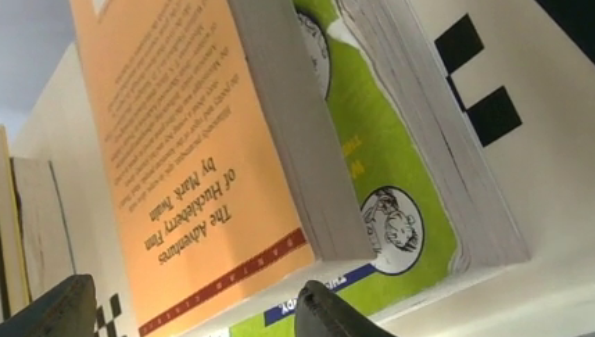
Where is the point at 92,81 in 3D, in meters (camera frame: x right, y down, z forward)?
(-0.086, -0.037, 0.244)

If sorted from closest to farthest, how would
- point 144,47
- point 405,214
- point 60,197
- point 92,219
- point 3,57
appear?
point 405,214, point 144,47, point 92,219, point 60,197, point 3,57

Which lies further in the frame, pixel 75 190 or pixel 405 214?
pixel 75 190

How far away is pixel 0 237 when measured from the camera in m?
0.341

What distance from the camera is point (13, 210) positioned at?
0.356m

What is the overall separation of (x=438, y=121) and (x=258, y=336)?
90mm

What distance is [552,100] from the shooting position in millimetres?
162

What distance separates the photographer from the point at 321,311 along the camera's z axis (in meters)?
0.119

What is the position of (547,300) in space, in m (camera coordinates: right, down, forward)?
(0.061, 0.033, 0.158)

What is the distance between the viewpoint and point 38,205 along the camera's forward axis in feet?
1.212

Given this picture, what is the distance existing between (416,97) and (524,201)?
0.038 m

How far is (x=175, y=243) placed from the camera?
19.8 centimetres

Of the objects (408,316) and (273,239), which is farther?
(408,316)

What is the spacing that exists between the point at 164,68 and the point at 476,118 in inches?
3.84

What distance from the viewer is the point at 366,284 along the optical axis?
0.543 ft

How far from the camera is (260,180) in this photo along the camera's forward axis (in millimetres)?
163

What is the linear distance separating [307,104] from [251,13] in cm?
3.1

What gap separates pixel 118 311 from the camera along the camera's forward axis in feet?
1.052

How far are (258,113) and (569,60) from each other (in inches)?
3.02

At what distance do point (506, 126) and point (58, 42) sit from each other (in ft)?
1.531

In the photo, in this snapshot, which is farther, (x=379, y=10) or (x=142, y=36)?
(x=142, y=36)

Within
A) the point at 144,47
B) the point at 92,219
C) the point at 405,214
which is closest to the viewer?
the point at 405,214

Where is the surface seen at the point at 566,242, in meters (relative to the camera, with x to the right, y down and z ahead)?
(0.064, 0.018, 0.155)
